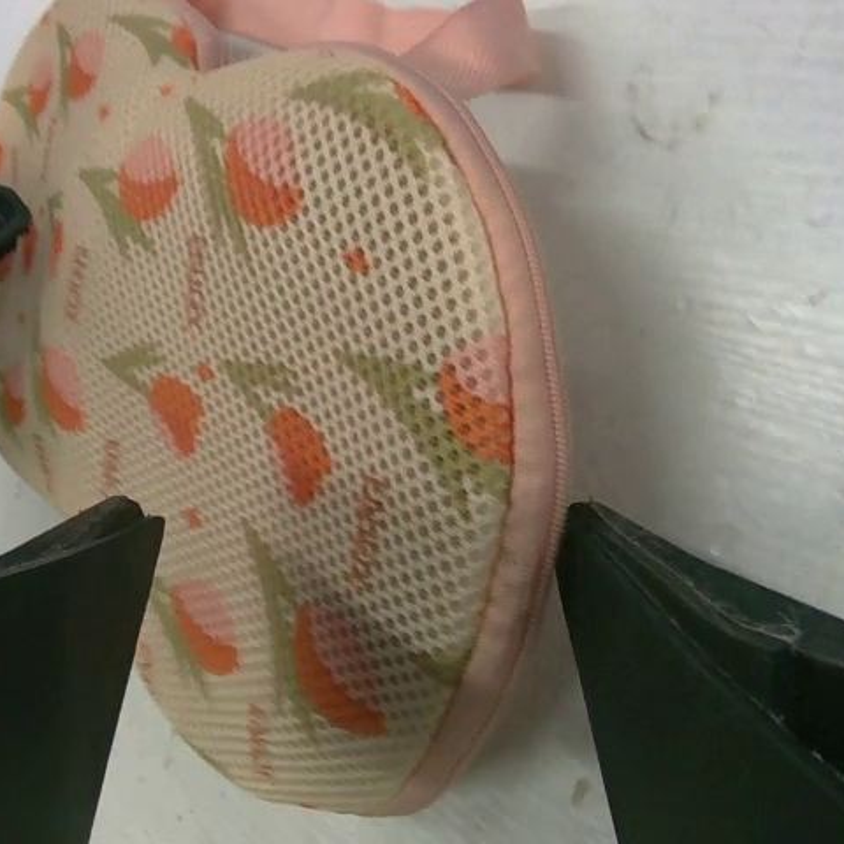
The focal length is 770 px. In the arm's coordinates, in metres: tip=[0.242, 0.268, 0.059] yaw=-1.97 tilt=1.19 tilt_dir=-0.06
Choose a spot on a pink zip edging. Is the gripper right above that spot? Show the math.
Pink zip edging: at (544, 442)
Where the gripper would land: (351, 514)
Gap right in the image ~ 0.041 m
Gap up in the image ~ 0.011 m
Image right, in the arm's axes = (cos(yaw), sin(yaw)) = (cos(-1.97), sin(-1.97)) = (-0.389, -0.921)
Image up, in the arm's axes = (-sin(yaw), cos(yaw)) = (0.921, -0.389)
Move = gap right * image right + gap up * image up = 0.041 * (-0.389, -0.921) + 0.011 * (0.921, -0.389) = (-0.006, -0.042) m
Target = tip + move = (0.242, 0.268) + (-0.006, -0.042) = (0.236, 0.226) m
Length of the move = sqrt((-0.006)**2 + (-0.042)**2) = 0.042 m
Lined up (within 0.02 m)? 0.042 >= 0.02, so no
